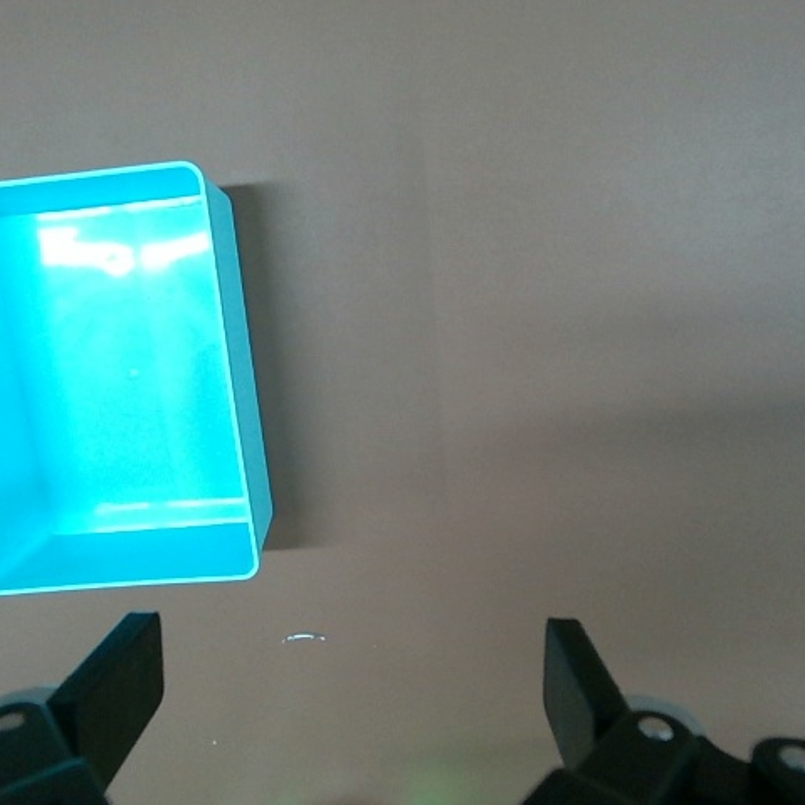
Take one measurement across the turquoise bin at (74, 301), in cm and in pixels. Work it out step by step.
Real span ≈ 32.4 cm
Opposite edges: (52, 177), (108, 585)
Span in pixels = sqrt((108 - 52)^2 + (585 - 177)^2) = 412 px
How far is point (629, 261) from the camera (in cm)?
56.4
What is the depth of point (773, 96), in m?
0.533
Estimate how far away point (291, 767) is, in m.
0.682
